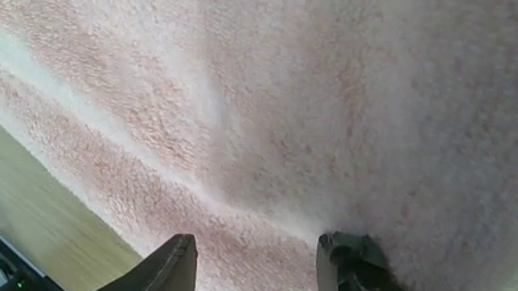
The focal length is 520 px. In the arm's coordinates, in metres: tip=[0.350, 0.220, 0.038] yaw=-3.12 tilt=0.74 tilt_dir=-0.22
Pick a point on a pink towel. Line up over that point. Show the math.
Pink towel: pixel (255, 57)
Spot straight below the gripper: (284, 220)
Gap right in the picture ~ -0.010 m
Gap up in the picture ~ 0.050 m
Picture right, in the arm's axes = (cos(yaw), sin(yaw)) = (cos(-3.12), sin(-3.12)) = (-1.000, -0.022)
Picture up, in the arm's axes = (-sin(yaw), cos(yaw)) = (0.022, -1.000)
Move = gap right * picture right + gap up * picture up = -0.010 * (-1.000, -0.022) + 0.050 * (0.022, -1.000) = (0.011, -0.050) m
Target = tip + move = (0.350, 0.220) + (0.011, -0.050) = (0.361, 0.170) m
Distance to move = sqrt(0.011**2 + (-0.050)**2) = 0.051 m
Lined up before moving (within 0.02 m)? 0.051 >= 0.02, so no
